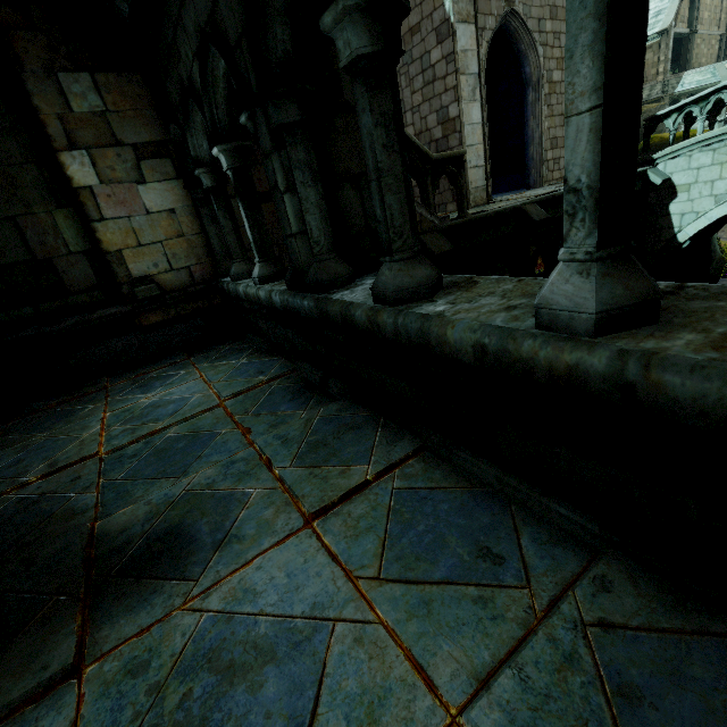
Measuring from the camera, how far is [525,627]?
1.20 m

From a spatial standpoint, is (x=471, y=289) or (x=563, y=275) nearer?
(x=563, y=275)

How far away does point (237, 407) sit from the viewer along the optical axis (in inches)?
126

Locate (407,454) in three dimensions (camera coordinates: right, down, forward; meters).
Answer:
(0.25, 0.53, 2.10)

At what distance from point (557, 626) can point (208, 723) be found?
1140 millimetres

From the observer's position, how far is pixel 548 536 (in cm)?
148

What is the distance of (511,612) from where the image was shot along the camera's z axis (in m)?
1.25

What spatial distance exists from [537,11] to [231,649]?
16613 millimetres

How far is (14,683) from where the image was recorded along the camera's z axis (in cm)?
134

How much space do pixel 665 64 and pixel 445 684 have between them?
54.4 meters

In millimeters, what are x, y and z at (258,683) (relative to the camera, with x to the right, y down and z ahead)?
(-351, 1068, 1214)

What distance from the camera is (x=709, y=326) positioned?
3.32ft

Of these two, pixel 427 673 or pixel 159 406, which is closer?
pixel 427 673

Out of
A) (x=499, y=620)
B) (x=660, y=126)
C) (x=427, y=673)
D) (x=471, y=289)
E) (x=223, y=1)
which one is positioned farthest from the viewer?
(x=660, y=126)

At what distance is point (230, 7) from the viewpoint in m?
2.22

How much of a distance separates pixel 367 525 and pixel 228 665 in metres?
0.73

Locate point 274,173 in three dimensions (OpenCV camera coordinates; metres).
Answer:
(-0.63, -1.35, 2.58)

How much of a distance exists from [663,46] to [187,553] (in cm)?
5491

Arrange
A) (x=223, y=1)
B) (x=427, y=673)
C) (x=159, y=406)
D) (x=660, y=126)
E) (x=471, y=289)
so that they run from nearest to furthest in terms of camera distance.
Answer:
1. (x=427, y=673)
2. (x=471, y=289)
3. (x=223, y=1)
4. (x=159, y=406)
5. (x=660, y=126)

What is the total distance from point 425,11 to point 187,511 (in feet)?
39.6

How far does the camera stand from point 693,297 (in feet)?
3.99

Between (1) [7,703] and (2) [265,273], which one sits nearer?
(1) [7,703]

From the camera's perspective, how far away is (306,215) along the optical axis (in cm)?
250
